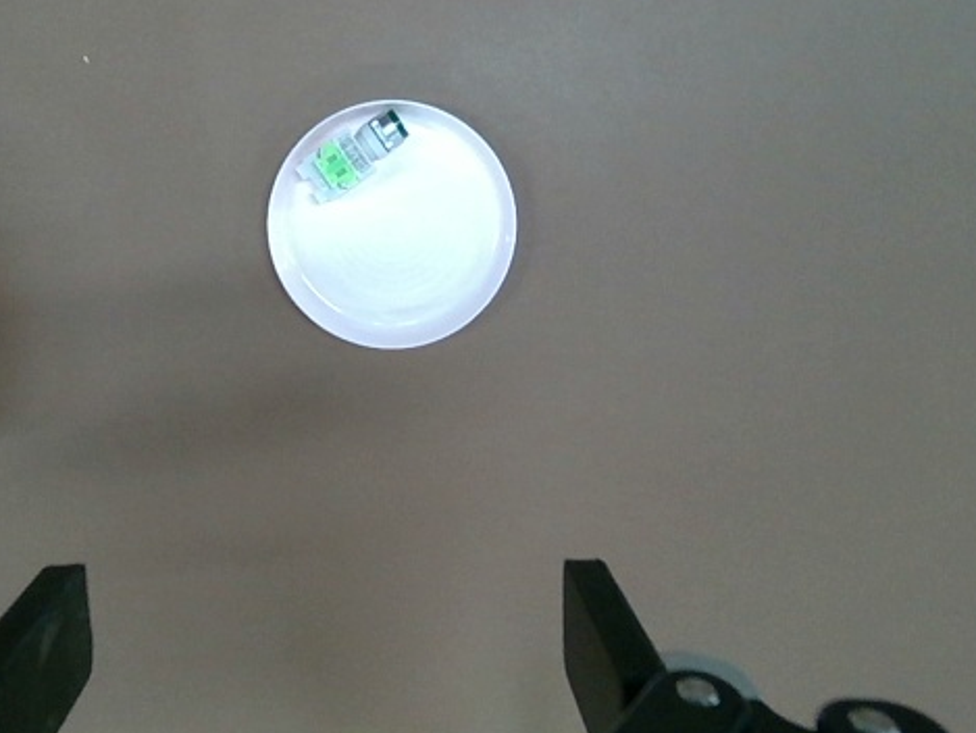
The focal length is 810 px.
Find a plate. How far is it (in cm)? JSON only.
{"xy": [400, 261], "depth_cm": 61.6}
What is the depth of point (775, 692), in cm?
66.5
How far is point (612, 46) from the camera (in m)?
0.59
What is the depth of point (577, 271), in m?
0.62
